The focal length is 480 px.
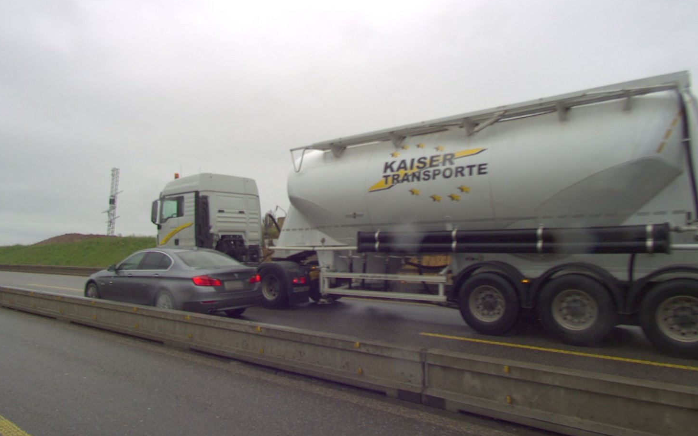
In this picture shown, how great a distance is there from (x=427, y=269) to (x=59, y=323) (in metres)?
7.41

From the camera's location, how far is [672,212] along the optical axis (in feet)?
22.4

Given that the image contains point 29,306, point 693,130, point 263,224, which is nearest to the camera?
point 693,130

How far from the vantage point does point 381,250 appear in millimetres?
9535

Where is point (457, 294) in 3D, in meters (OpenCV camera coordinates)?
(2.27, 1.56, 10.16)

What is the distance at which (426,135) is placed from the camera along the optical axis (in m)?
9.26

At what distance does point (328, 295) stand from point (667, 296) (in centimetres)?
485

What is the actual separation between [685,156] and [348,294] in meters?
6.04

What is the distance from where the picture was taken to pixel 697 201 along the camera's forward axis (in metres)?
6.72

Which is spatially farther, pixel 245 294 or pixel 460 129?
pixel 460 129

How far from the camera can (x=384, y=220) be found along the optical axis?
9.50 meters

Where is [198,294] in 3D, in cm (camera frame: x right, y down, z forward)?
(-259, 128, 799)

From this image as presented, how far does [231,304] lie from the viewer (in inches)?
296

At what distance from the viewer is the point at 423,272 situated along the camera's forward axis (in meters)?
9.44

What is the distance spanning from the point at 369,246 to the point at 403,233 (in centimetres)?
91

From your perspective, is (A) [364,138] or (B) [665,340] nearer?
(B) [665,340]

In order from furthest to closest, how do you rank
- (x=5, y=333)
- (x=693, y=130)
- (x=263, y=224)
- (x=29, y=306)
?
(x=263, y=224), (x=29, y=306), (x=5, y=333), (x=693, y=130)

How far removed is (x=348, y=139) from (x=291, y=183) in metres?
4.39

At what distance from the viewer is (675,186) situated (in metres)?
6.77

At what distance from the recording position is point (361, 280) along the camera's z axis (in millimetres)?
10423

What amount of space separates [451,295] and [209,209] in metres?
6.60

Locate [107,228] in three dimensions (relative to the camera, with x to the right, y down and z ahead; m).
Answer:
(-31.15, 1.30, 59.55)

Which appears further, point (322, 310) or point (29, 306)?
point (29, 306)
